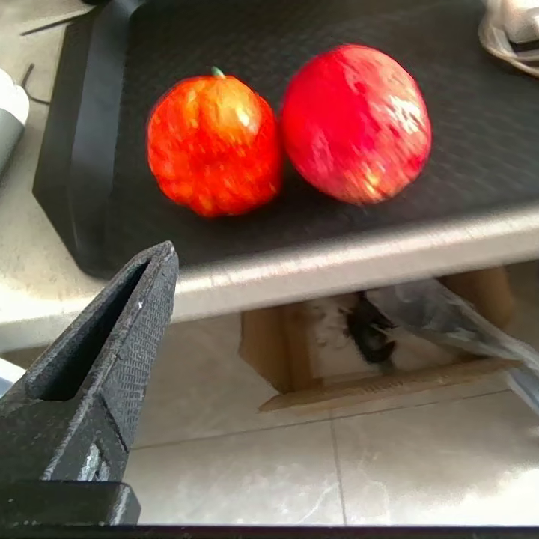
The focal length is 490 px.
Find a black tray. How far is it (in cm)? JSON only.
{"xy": [537, 139], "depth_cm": 29.9}
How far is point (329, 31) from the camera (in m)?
0.376
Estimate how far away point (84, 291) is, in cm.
31.5
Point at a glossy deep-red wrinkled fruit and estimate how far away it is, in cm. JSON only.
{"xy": [353, 117], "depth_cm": 24.1}
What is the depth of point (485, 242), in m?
0.283
